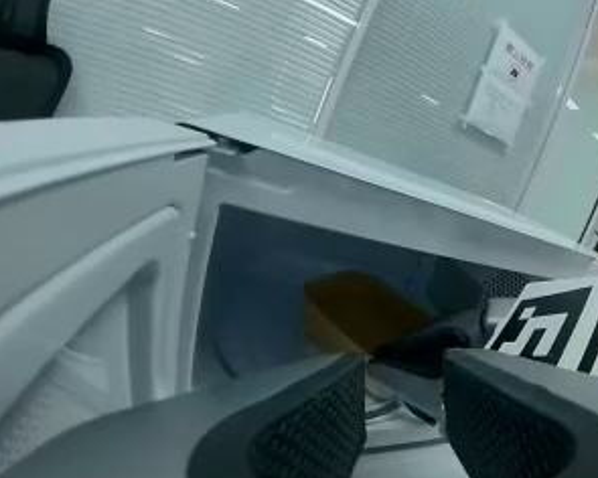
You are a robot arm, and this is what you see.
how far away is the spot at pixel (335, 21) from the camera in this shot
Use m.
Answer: 0.813 m
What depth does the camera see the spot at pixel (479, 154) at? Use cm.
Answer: 109.1 cm
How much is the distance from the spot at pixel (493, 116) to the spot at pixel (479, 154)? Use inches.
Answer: 7.1 in
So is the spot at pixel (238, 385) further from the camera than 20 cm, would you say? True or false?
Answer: false
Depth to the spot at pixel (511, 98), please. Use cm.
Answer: 99.8 cm
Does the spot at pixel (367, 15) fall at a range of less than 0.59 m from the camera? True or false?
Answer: false
